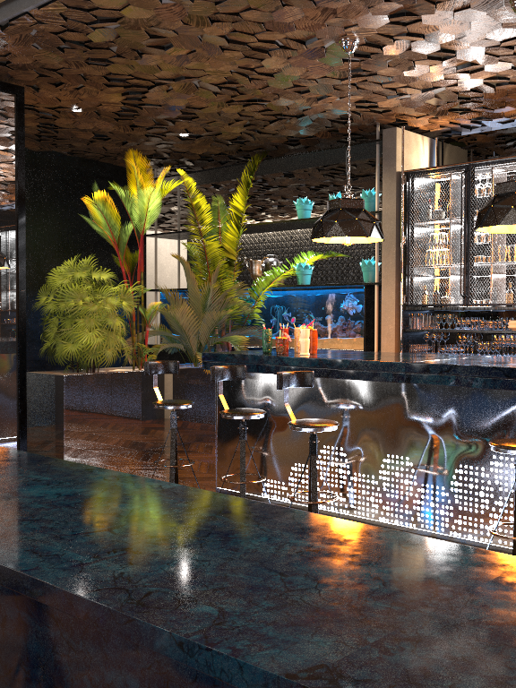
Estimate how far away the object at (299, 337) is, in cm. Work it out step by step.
Edge pixels: (294, 318), (294, 356)
True size ≈ 31.4 cm
Apparent size = 356 - 318 = 38 px
Focal length ≈ 790 px
Distance = focal length × true size / apparent size = 790 × 31.4 / 38 = 652.8 cm
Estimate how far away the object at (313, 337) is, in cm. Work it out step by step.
Edge pixels: (312, 321), (313, 357)
True size ≈ 28.3 cm
Apparent size = √((313 - 312)² + (357 - 321)²) = 36 px
Distance = focal length × true size / apparent size = 790 × 28.3 / 36 = 621.0 cm
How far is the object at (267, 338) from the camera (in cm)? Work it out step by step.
Edge pixels: (265, 325), (265, 355)
True size ≈ 24.0 cm
Apparent size = 355 - 325 = 30 px
Distance = focal length × true size / apparent size = 790 × 24.0 / 30 = 632.0 cm
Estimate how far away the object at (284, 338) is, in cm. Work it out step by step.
Edge pixels: (284, 325), (282, 355)
True size ≈ 24.8 cm
Apparent size = √((284 - 282)² + (355 - 325)²) = 30 px
Distance = focal length × true size / apparent size = 790 × 24.8 / 30 = 653.1 cm
